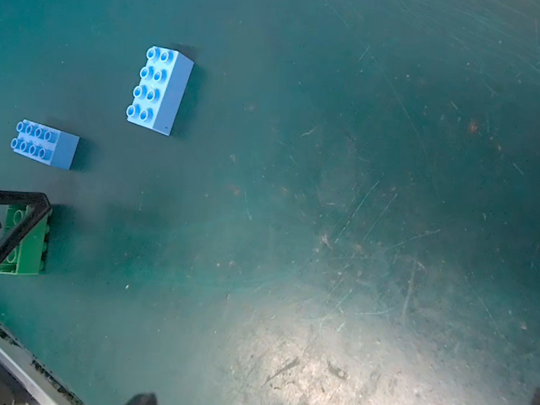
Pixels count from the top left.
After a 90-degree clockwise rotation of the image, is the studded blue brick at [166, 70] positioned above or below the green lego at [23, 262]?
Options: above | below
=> below
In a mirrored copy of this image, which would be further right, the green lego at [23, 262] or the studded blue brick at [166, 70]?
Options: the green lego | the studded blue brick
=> the green lego
